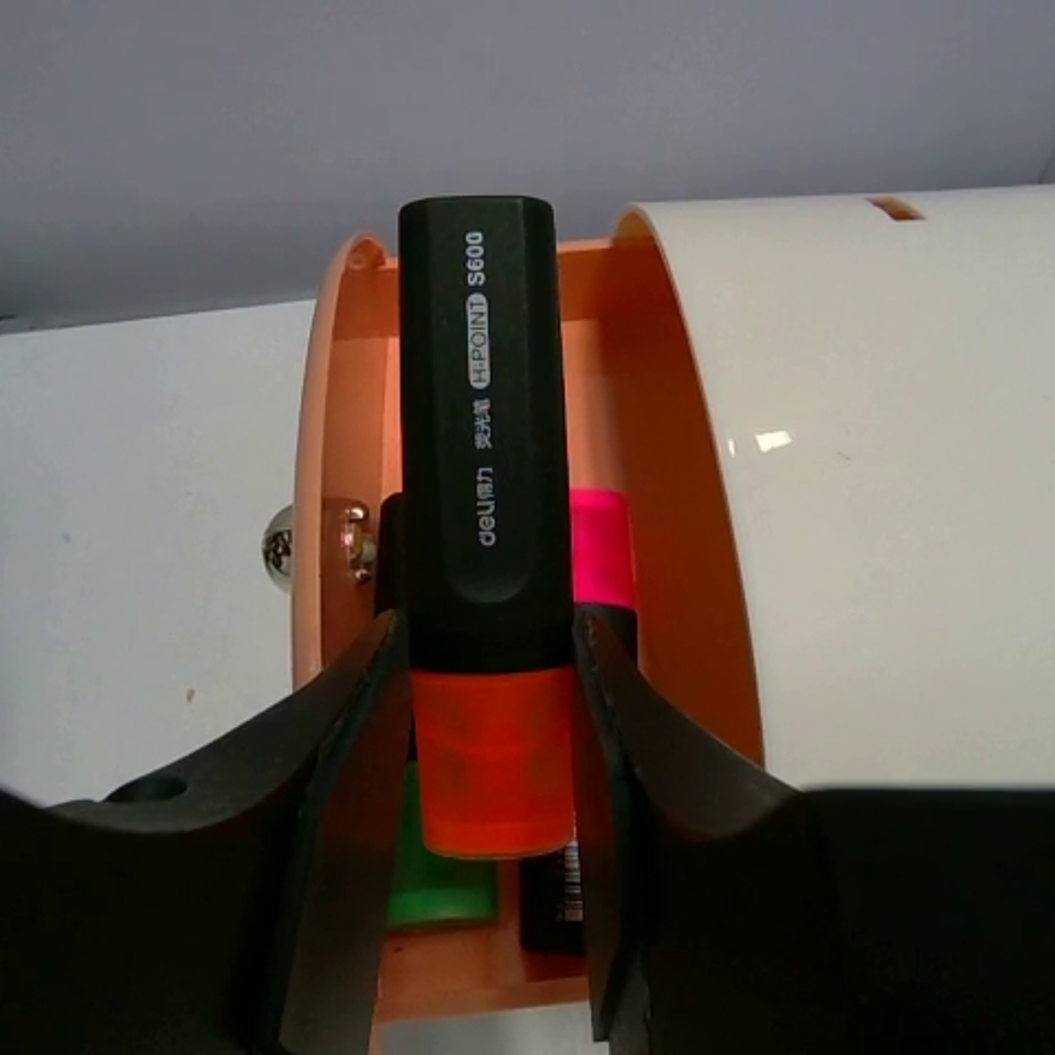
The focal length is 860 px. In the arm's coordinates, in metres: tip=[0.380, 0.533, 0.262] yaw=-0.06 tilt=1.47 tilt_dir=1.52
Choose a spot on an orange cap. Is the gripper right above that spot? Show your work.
Orange cap: at (493, 763)
Where the gripper would land: (493, 636)
Offset right in the picture ≈ 0.000 m
Offset up in the picture ≈ -0.023 m
Picture right, in the arm's axes = (cos(yaw), sin(yaw)) = (cos(-0.06), sin(-0.06)) = (0.998, -0.060)
Picture up, in the arm's axes = (-sin(yaw), cos(yaw)) = (0.060, 0.998)
Move = offset right × picture right + offset up × picture up = 0.000 × (0.998, -0.060) + (-0.023) × (0.060, 0.998) = (-0.001, -0.023) m
Target = tip + move = (0.380, 0.533) + (-0.001, -0.023) = (0.379, 0.510) m
Length of the move = √((-0.001)² + (-0.023)²) = 0.023 m
Lined up (within 0.02 m)? 0.023 ≥ 0.02, so no
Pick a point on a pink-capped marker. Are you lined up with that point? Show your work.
Pink-capped marker: at (601, 550)
Where the gripper would land: (493, 636)
Offset right in the picture ≈ 0.021 m
Offset up in the picture ≈ 0.042 m
Picture right, in the arm's axes = (cos(yaw), sin(yaw)) = (cos(-0.06), sin(-0.06)) = (0.998, -0.060)
Picture up, in the arm's axes = (-sin(yaw), cos(yaw)) = (0.060, 0.998)
Move = offset right × picture right + offset up × picture up = 0.021 × (0.998, -0.060) + 0.042 × (0.060, 0.998) = (0.023, 0.041) m
Target = tip + move = (0.380, 0.533) + (0.023, 0.041) = (0.403, 0.574) m
Length of the move = √(0.023² + 0.041²) = 0.047 m
Lined up (within 0.02 m)? 0.047 ≥ 0.02, so no
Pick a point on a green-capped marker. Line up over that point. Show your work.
Green-capped marker: at (447, 884)
Where the gripper would land: (493, 636)
Offset right in the picture ≈ -0.011 m
Offset up in the picture ≈ -0.031 m
Picture right, in the arm's axes = (cos(yaw), sin(yaw)) = (cos(-0.06), sin(-0.06)) = (0.998, -0.060)
Picture up, in the arm's axes = (-sin(yaw), cos(yaw)) = (0.060, 0.998)
Move = offset right × picture right + offset up × picture up = -0.011 × (0.998, -0.060) + (-0.031) × (0.060, 0.998) = (-0.013, -0.030) m
Target = tip + move = (0.380, 0.533) + (-0.013, -0.030) = (0.367, 0.503) m
Length of the move = √((-0.013)² + (-0.030)²) = 0.033 m
Lined up already (within 0.02 m)? 0.033 ≥ 0.02, so no
